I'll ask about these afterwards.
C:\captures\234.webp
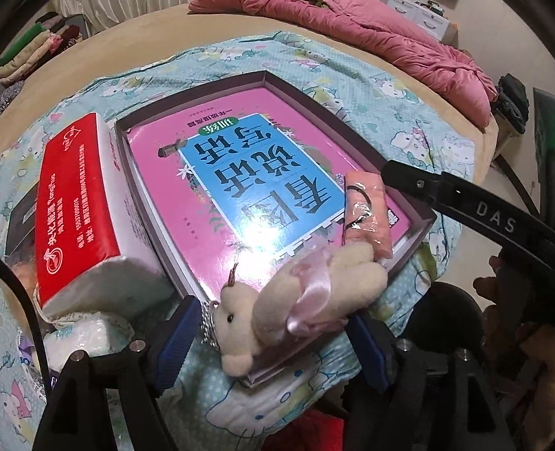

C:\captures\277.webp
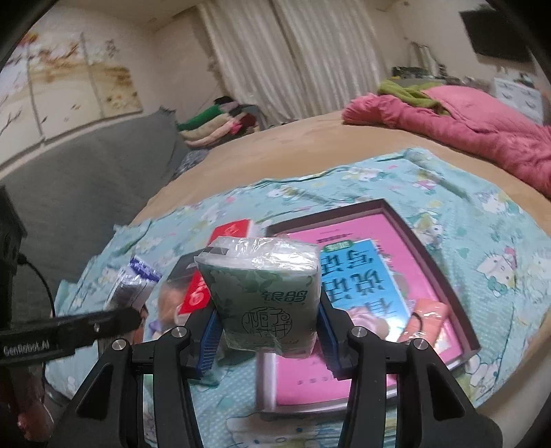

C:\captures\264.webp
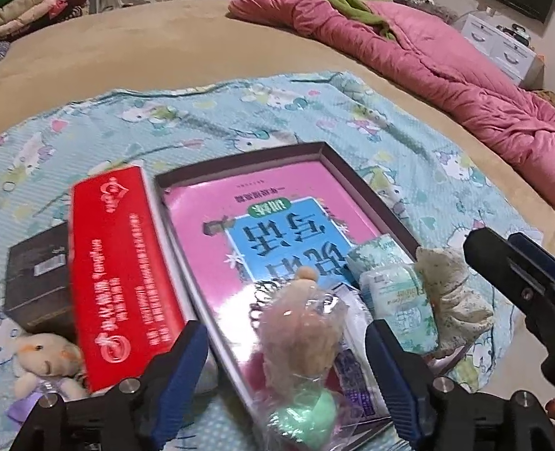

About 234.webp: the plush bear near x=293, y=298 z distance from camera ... 0.10 metres
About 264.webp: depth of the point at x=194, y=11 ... 1.03 metres
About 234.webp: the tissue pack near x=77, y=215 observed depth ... 0.10 metres
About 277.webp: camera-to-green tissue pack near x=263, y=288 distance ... 0.09 metres
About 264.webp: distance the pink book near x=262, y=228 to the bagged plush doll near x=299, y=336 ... 0.16 metres
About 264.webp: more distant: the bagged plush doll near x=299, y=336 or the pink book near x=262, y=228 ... the pink book
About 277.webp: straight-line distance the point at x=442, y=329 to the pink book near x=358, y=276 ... 0.14 metres
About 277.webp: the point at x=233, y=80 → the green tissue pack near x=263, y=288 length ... 2.95 metres
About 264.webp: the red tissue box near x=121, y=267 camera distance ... 0.17 metres
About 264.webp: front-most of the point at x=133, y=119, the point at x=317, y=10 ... the point at x=133, y=119
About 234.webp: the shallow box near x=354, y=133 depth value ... 0.24 metres
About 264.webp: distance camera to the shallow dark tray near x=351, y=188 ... 0.37 metres
